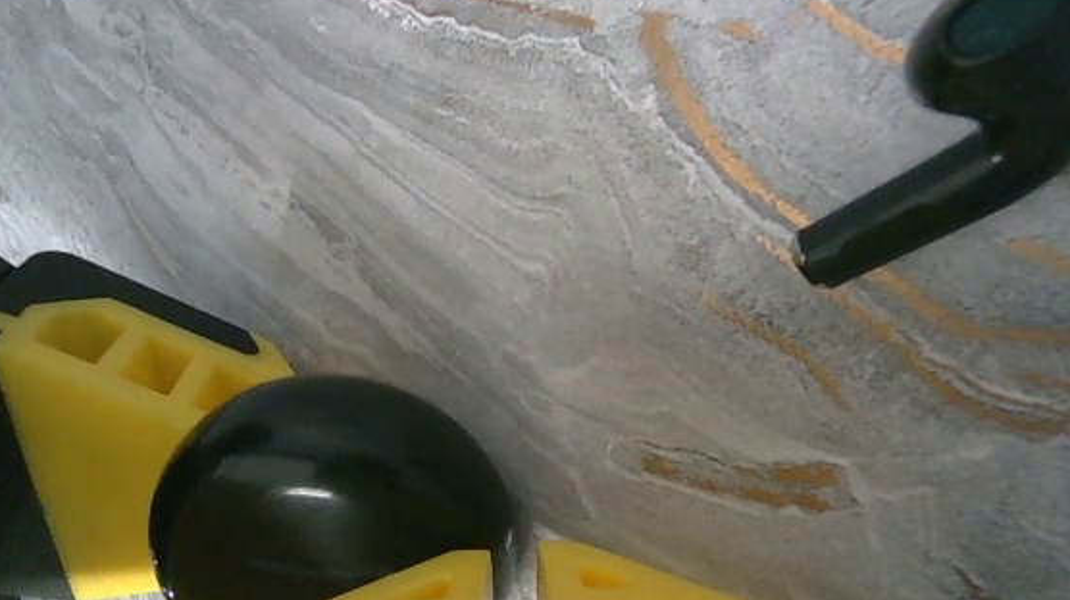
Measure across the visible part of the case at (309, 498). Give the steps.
Real span ≈ 4.5 cm
Edge pixels: (150, 528), (494, 465)
Apparent span = √((494 - 150)² + (528 - 465)²) = 350 px
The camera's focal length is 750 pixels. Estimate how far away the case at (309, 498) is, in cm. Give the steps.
Distance = focal length · real span / apparent span = 750 · 4.5 / 350 = 9.6 cm
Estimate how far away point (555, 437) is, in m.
0.099
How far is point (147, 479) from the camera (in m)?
0.112
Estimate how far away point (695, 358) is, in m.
0.083
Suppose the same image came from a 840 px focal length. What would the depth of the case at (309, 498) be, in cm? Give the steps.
Distance = focal length · real span / apparent span = 840 · 4.5 / 350 = 10.8 cm
